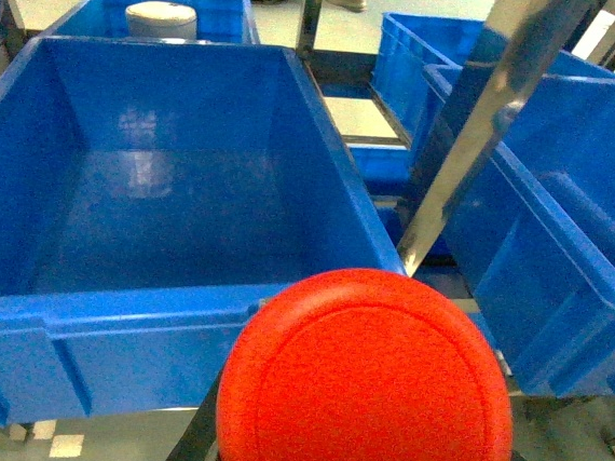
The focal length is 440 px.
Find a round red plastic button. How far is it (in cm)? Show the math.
Pixel: (366, 388)
Opposite edges: (219, 384), (505, 384)
Size in pixels = 505 - 219 = 286 px
Real size ≈ 4.2 cm
Distance = focal length · real size / size in pixels = 440 · 4.2 / 286 = 6.5 cm
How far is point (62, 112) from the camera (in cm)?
62.7
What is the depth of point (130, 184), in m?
0.659
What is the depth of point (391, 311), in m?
0.061
